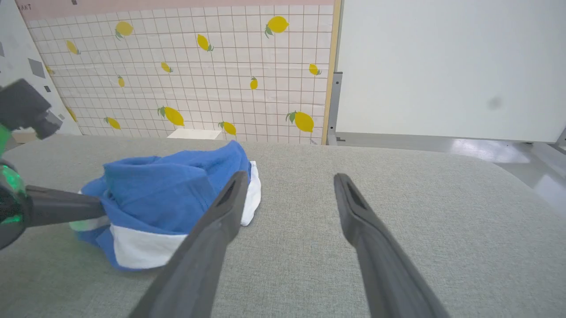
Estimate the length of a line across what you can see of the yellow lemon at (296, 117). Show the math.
True size ≈ 12.3 cm
Edge pixels: (287, 113), (313, 126)
Size in pixels = sqrt((313 - 287)^2 + (126 - 113)^2) = 29 px
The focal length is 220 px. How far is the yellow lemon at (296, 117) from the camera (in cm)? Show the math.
Depth = focal length * true size / size in pixels = 220 * 12.3 / 29 = 93.3 cm
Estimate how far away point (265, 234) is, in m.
0.25
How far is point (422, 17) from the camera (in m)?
0.82
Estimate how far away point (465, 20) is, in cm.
80.5
